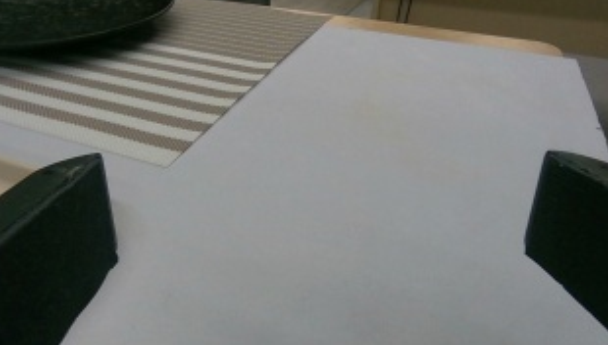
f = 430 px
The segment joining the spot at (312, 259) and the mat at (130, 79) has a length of 22 centimetres.
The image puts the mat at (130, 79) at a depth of 31 centimetres.
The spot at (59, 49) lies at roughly 36 centimetres from the camera.
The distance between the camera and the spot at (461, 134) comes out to 26 centimetres.
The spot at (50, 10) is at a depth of 41 centimetres.
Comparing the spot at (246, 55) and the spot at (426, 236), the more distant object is the spot at (246, 55).
